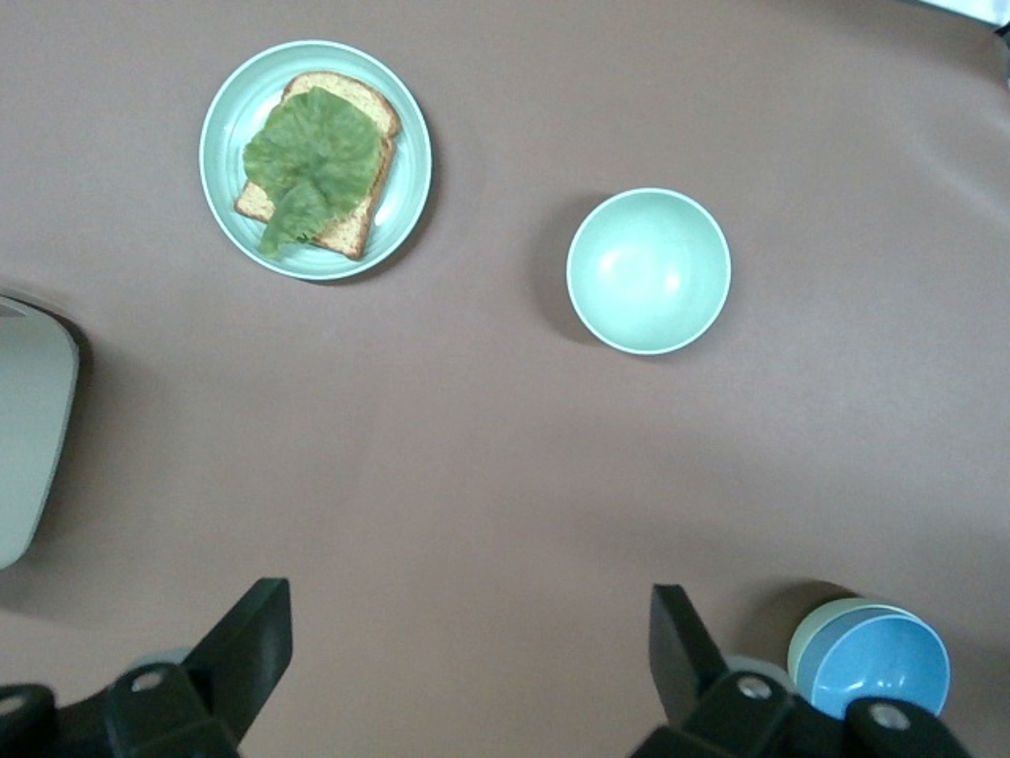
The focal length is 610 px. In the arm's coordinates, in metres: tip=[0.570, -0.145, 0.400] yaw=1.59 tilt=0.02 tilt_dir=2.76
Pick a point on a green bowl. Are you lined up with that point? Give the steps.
Green bowl: at (650, 253)
Going straight down, the gripper lands at: (496, 422)
Error right in the image: about 0.142 m
Error up in the image: about 0.150 m
Image right, in the arm's axes = (cos(yaw), sin(yaw)) = (cos(1.59), sin(1.59)) = (-0.019, 1.000)
Image up, in the arm's axes = (-sin(yaw), cos(yaw)) = (-1.000, -0.019)
Move = error right * image right + error up * image up = 0.142 * (-0.019, 1.000) + 0.150 * (-1.000, -0.019) = (-0.153, 0.139) m
Target = tip + move = (0.570, -0.145) + (-0.153, 0.139) = (0.417, -0.006) m
Length of the move = sqrt((-0.153)^2 + 0.139^2) = 0.207 m
Lined up (within 0.02 m)? 0.207 >= 0.02, so no
